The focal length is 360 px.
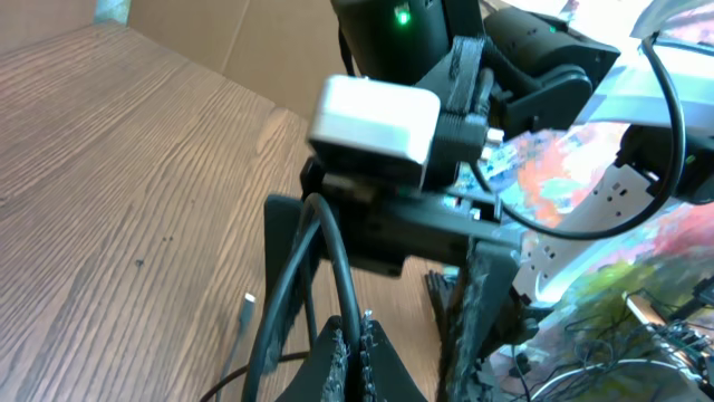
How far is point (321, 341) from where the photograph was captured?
7.5 centimetres

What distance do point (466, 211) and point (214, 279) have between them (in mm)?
363

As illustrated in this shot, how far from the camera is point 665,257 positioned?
1307 millimetres

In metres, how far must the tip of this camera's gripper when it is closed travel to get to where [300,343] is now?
0.374

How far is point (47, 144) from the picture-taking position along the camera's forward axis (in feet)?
1.475

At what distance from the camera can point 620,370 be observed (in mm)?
1235

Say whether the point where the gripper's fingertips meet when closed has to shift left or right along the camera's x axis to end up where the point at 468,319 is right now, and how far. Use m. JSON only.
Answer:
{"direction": "right", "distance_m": 0.046}

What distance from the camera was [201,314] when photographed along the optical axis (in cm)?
39.6

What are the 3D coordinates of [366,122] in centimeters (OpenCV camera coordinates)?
(0.3, -2.6, 11.8)

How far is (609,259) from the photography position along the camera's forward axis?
51.60 inches

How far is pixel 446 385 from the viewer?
14.5 centimetres

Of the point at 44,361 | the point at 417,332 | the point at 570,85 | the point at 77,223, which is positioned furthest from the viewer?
the point at 417,332

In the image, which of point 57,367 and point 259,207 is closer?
point 57,367

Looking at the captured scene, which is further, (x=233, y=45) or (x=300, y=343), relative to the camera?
(x=233, y=45)

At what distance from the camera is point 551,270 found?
43.5cm

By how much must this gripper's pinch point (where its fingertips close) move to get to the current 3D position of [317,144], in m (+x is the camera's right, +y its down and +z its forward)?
(-0.013, -0.053, 0.028)

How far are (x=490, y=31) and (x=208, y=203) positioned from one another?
43.5 cm

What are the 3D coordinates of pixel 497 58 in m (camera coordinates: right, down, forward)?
(0.080, -0.082, 0.207)

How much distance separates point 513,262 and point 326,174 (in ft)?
0.306

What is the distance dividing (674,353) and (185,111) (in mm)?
1553

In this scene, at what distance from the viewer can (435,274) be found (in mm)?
678

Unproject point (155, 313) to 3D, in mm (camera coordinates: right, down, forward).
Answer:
(-209, 115, 371)

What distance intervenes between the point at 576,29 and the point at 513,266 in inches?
6.84

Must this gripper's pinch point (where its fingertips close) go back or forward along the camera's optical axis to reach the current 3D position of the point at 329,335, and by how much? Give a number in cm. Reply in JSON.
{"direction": "back", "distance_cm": 1.8}

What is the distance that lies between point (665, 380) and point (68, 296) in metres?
1.622

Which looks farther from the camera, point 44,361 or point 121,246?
point 121,246

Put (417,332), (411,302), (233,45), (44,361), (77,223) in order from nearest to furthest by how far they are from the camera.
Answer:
1. (44,361)
2. (77,223)
3. (417,332)
4. (411,302)
5. (233,45)
